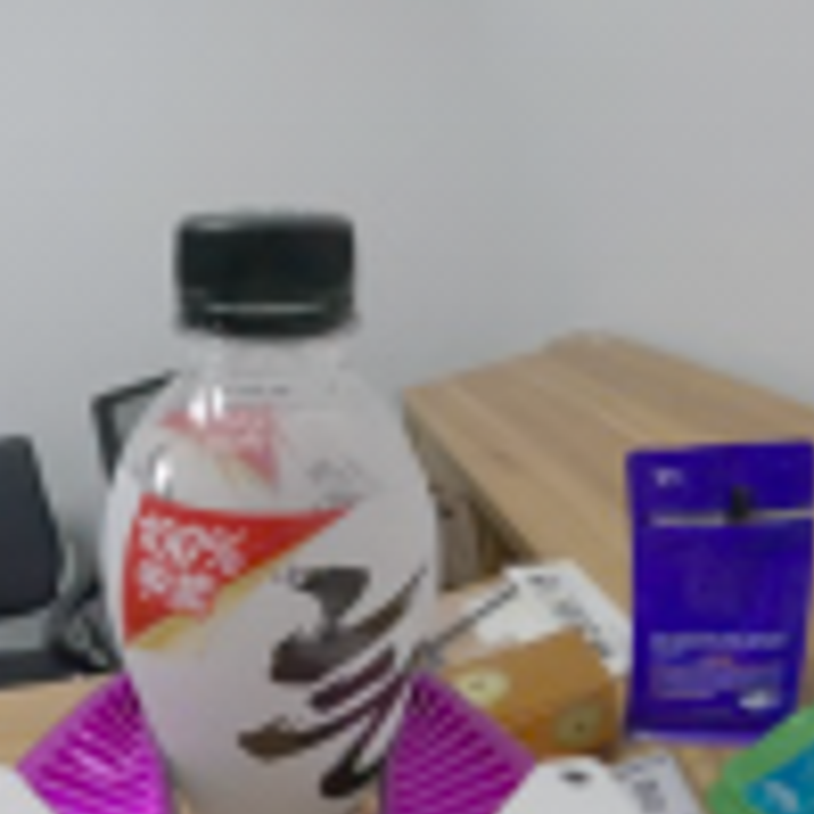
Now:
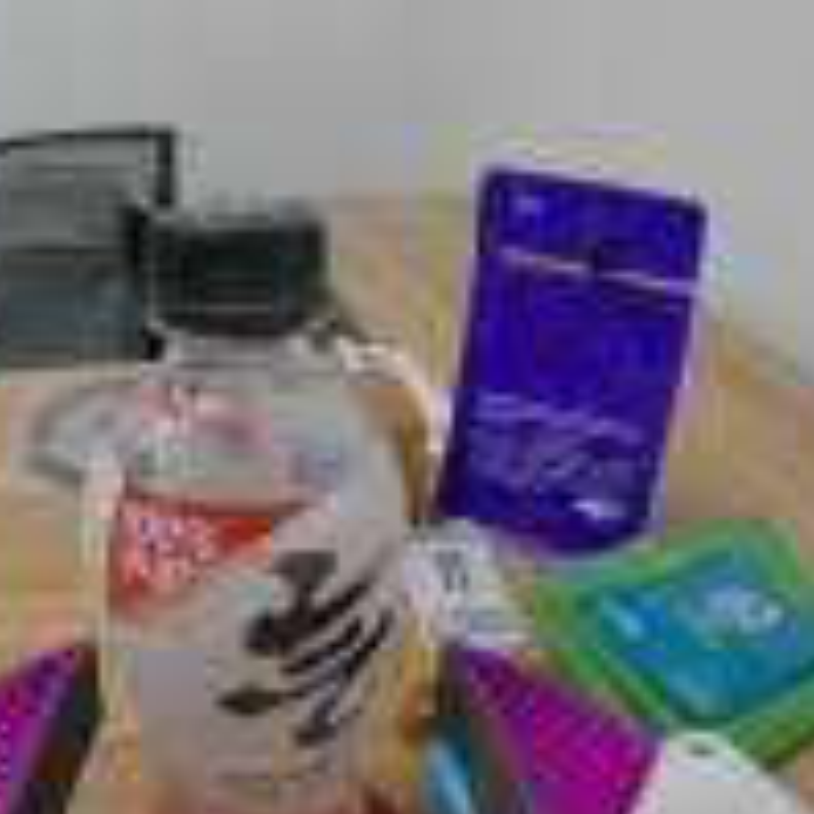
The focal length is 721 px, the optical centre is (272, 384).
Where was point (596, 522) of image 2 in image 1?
[756, 713]
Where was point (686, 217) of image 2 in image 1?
[800, 453]
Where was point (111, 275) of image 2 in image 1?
hidden
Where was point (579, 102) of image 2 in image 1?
[664, 232]
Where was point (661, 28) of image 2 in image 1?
[723, 145]
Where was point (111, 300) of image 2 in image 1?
hidden
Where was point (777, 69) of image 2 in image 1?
out of view
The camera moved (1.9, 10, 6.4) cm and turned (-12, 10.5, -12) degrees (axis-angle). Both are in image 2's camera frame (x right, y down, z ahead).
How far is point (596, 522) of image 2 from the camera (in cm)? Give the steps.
Same point in image 1: (756, 713)
Lens distortion: too large to triangulate
Depth by eye ≈ 35.2 cm
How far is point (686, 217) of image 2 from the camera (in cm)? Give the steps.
Same point in image 1: (800, 453)
Lens distortion: too large to triangulate
Depth by eye ≈ 29.9 cm
